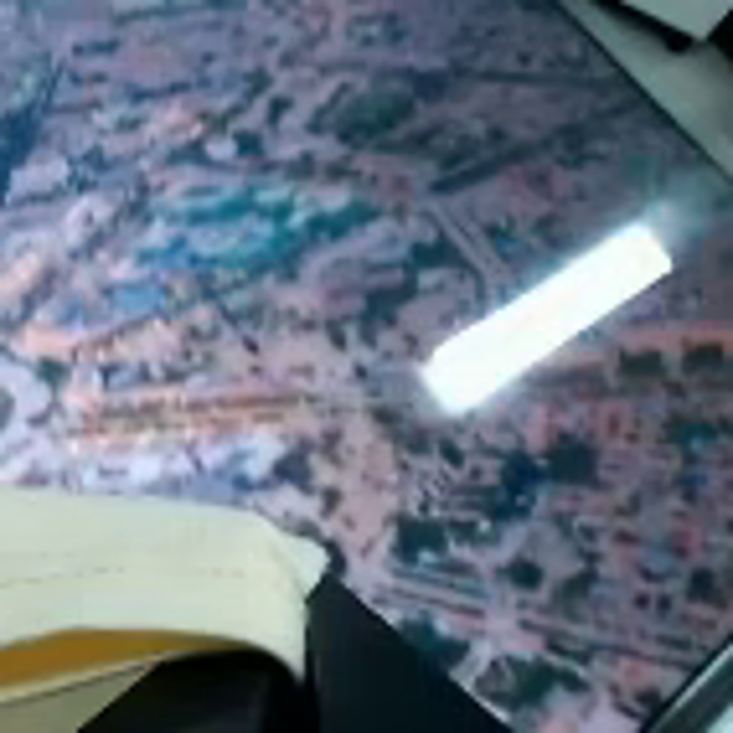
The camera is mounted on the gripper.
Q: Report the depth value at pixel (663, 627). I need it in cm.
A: It's roughly 81.8 centimeters from the lens.
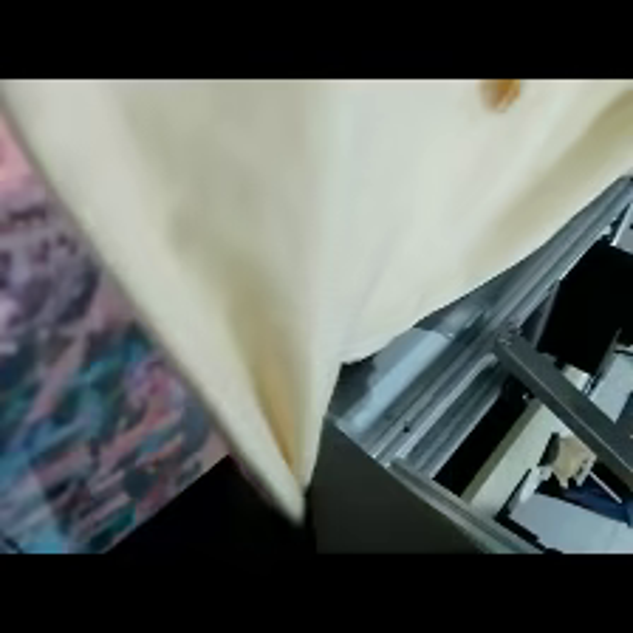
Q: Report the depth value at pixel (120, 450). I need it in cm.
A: It's roughly 27.8 centimeters from the lens.
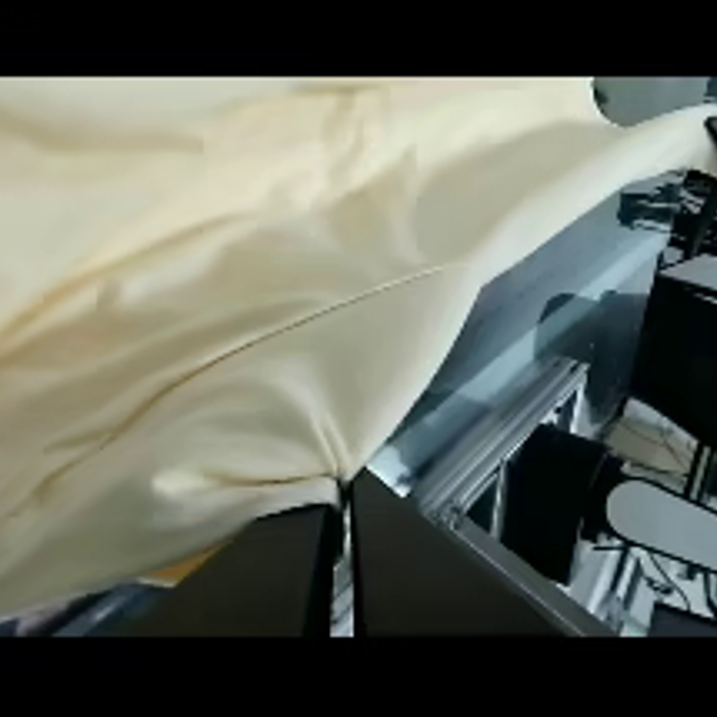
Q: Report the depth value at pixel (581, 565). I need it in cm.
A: It's roughly 77.1 centimeters from the lens.
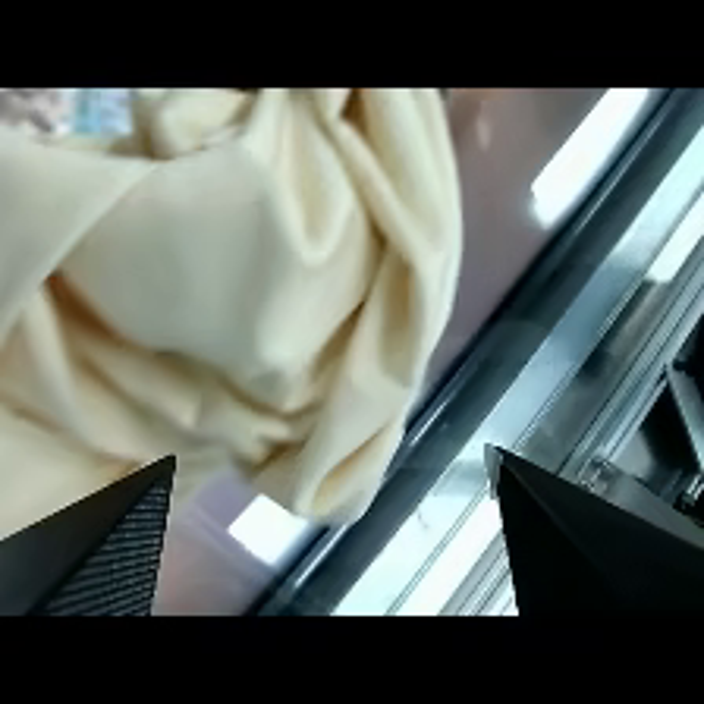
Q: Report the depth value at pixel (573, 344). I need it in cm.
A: It's roughly 49.3 centimeters from the lens.
